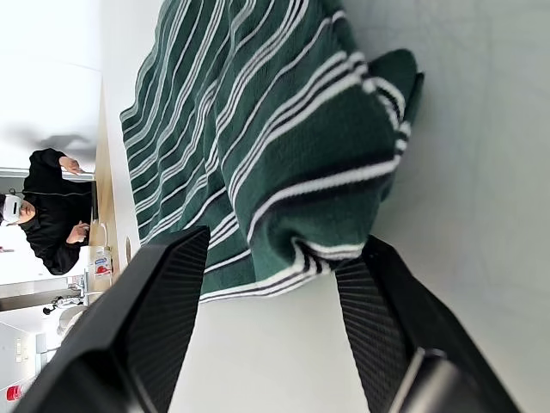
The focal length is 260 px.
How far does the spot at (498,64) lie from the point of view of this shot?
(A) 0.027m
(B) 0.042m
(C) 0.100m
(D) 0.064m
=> (D) 0.064m
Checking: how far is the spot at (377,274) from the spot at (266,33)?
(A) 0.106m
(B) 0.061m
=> (A) 0.106m
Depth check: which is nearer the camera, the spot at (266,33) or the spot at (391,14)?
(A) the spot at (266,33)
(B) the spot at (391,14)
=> (B) the spot at (391,14)
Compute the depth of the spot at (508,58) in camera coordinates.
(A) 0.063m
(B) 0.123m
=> (A) 0.063m
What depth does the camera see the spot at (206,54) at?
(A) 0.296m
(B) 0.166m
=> (B) 0.166m
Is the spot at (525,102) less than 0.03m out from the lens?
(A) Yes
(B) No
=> (B) No
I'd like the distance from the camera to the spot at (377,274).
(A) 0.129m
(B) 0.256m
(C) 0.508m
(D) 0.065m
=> (D) 0.065m
